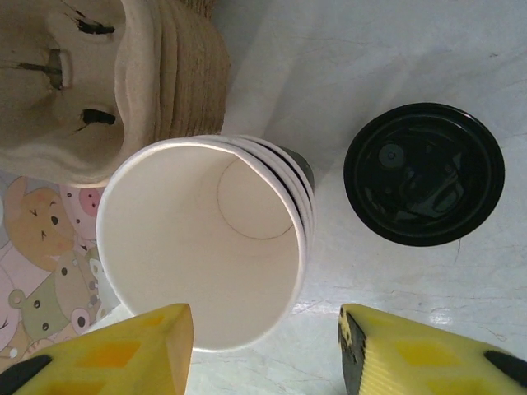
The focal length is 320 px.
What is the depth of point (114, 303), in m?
0.291
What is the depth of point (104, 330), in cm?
7.3
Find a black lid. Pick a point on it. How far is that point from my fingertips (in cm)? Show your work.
Where the fingertips would meet: pixel (264, 320), depth ≈ 9.3 cm
Black lid: pixel (425, 166), depth ≈ 21.6 cm
Ahead = object depth − fingertip depth = 21.6 − 9.3 = 12.3 cm
Right of the fingertips ≈ 11.0 cm
Down from the fingertips ≈ -5.7 cm
Distance = √(ahead² + right² + down²) = √(12.3² + 11.0² + (-5.7)²) = 17.5 cm
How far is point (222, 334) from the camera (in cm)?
13.6
